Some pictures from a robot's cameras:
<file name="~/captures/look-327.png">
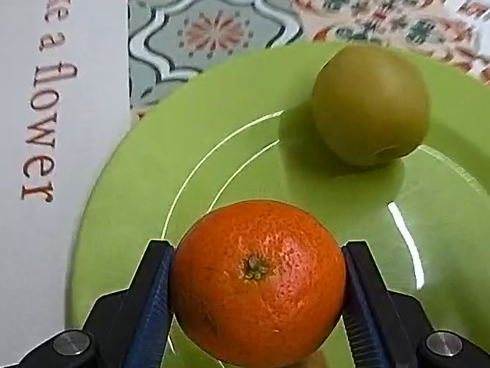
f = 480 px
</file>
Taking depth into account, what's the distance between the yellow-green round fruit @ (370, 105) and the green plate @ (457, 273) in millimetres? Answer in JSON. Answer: {"result_mm": 78}
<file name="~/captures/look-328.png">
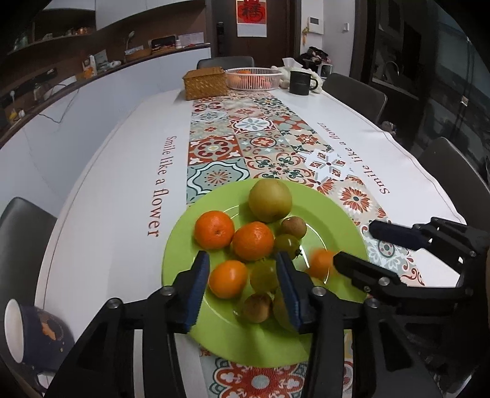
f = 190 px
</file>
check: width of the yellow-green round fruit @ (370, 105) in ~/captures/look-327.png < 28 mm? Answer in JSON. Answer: {"result": false}
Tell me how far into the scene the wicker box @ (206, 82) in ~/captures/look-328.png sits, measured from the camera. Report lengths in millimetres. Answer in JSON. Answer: {"result_mm": 561}
